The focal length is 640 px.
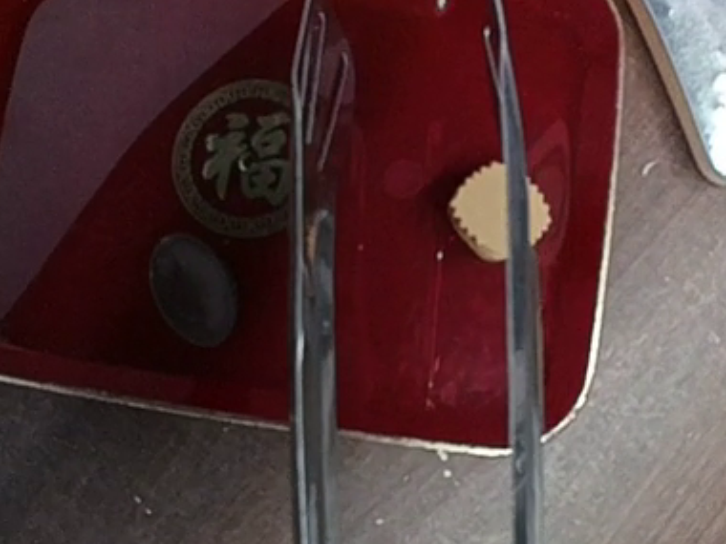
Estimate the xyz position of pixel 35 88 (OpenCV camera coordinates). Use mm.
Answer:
(-127, -73, 221)

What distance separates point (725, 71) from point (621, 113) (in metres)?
0.05

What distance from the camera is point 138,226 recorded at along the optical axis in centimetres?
21.6

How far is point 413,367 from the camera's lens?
20.8cm

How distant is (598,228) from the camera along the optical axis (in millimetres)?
193

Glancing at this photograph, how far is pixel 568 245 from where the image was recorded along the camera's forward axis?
0.676ft

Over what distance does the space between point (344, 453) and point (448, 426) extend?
0.04 metres

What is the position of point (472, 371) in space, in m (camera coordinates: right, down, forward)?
(0.036, 0.033, 0.208)

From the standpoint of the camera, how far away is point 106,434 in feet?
0.70

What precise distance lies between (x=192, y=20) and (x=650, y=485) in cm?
23.7

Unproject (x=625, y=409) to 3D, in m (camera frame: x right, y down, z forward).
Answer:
(0.091, 0.047, 0.207)

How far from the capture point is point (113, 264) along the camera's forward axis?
21.5 centimetres

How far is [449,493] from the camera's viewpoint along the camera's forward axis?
0.682 feet

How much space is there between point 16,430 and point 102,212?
8.9 centimetres

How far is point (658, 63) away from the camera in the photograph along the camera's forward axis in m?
0.21

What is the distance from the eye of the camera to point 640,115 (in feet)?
0.70

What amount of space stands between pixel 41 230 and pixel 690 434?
0.816ft

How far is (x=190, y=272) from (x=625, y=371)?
149 mm
